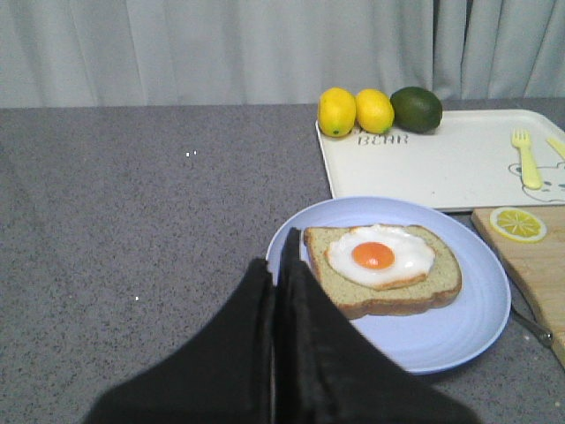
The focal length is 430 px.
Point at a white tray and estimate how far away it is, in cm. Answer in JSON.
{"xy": [441, 168], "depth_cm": 61.0}
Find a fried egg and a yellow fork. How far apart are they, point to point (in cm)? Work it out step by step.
Fried egg: pixel (381, 258), depth ≈ 41.8 cm
Yellow fork: pixel (528, 158), depth ≈ 61.2 cm
Difference in the image plane ≈ 27.2 cm
Depth difference = 61.2 - 41.8 = 19.4 cm
Distance = √(difference in the image plane² + depth difference²) = √(27.2² + 19.4²) = 33.4 cm
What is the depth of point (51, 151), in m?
0.666
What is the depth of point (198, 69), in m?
0.759
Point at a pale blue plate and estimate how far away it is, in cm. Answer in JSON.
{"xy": [468, 327], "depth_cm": 39.0}
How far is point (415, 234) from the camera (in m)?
0.461
